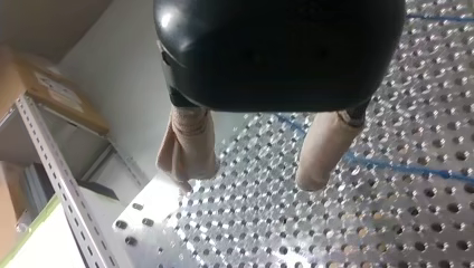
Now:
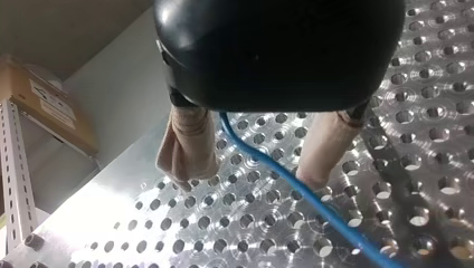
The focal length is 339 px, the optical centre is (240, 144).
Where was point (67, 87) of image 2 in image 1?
[63, 71]
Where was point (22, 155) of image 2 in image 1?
[53, 143]
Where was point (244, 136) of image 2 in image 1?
[259, 130]
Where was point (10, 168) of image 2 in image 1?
[48, 156]
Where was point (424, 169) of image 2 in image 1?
[355, 143]
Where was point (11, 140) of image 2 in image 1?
[40, 131]
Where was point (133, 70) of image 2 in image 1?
[126, 49]
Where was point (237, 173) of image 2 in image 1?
[259, 153]
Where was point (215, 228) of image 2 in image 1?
[251, 184]
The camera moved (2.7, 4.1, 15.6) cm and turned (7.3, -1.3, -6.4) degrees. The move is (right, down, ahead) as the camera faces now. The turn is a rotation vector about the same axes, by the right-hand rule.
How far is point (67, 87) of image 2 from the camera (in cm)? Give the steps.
Match in image 1: (63, 71)
Lens distortion: small
Corrected for the turn = (63, 71) rotated by (-7.3, 1.3, 6.4) degrees = (83, 98)
Parallax in x = 83 - 67 = 16 px
Pixels from centre = 83 - 240 = -157 px
Depth = (focal length * move right - pixels from centre * move ahead) / parallax = (339 * 2.7 - (-157) * 15.6) / 16 = (915.3 - (-2449.2)) / 16 = 3364.5 / 16 = 210.3 cm
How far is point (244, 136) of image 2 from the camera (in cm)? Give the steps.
Match in image 1: (259, 130)
Lens distortion: small
Corrected for the turn = (259, 130) rotated by (-7.3, 1.3, 6.4) degrees = (266, 176)
Parallax in y = 176 - 136 = 40 px
Pixels from centre = 176 - 144 = 32 px
Depth = (focal length * move down - pixels from centre * move ahead) / parallax = (339 * 4.1 - 32 * 15.6) / 40 = (1389.9 - 499.2) / 40 = 890.7 / 40 = 22.3 cm
